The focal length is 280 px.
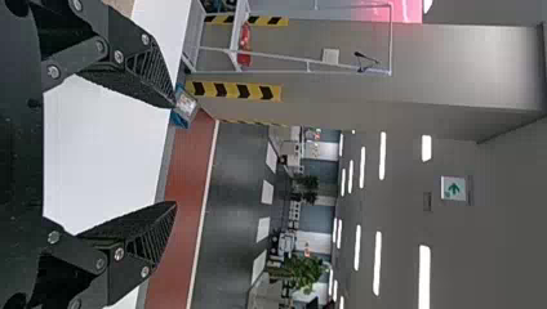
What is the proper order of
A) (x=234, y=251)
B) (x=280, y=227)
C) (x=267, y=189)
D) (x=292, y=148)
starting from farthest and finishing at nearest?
(x=280, y=227), (x=292, y=148), (x=267, y=189), (x=234, y=251)

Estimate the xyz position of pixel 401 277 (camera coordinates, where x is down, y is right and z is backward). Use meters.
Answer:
(2.017, 2.013, -4.508)

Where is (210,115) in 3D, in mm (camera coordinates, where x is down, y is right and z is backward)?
(-394, -689, -2892)

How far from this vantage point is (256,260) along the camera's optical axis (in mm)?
6686

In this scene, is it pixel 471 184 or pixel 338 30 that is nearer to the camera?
pixel 338 30

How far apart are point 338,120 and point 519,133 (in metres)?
1.421

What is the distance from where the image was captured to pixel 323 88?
2169 millimetres

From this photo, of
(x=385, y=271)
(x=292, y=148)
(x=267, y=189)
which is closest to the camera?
(x=385, y=271)

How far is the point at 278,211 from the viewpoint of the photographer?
1003.7 centimetres

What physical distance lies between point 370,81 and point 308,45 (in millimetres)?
574

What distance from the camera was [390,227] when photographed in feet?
17.686

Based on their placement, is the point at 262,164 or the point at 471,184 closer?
the point at 471,184

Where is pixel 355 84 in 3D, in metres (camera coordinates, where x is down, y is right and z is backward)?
(-0.530, 0.595, -2.141)

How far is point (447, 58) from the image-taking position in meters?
2.108

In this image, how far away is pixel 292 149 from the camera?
891.8cm

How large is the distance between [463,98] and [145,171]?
2251 mm

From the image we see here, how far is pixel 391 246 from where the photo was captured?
17.107 feet

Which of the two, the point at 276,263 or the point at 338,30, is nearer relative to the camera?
the point at 338,30

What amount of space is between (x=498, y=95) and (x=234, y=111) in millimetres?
2108

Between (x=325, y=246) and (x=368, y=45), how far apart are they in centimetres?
1273.2

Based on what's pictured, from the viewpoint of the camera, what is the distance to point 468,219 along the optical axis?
2796 mm

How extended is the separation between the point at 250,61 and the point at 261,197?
4.686 metres

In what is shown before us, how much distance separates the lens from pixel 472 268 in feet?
8.717
